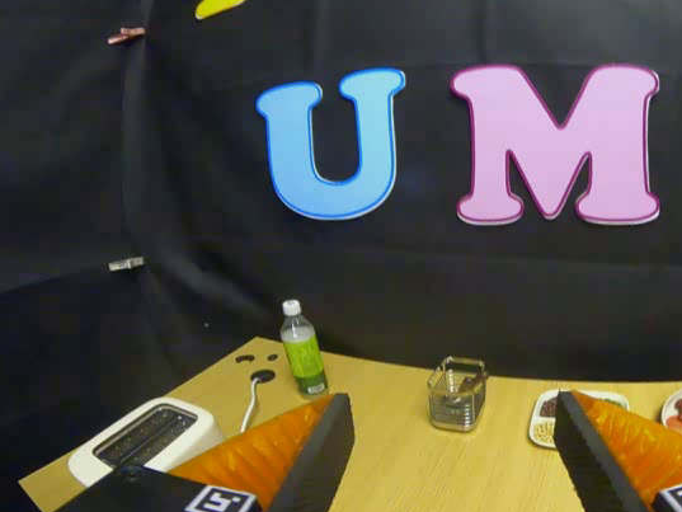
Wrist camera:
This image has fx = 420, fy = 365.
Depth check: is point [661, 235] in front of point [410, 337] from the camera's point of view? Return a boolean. true
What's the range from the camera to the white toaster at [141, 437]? 41.9 cm
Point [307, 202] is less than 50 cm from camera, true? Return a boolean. false
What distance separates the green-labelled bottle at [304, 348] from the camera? 73.3 cm
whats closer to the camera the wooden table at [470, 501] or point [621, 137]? the wooden table at [470, 501]
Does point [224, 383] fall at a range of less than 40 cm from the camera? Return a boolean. false
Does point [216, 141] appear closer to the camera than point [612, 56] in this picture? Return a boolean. false
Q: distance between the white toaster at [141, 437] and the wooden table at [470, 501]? 41.5 cm
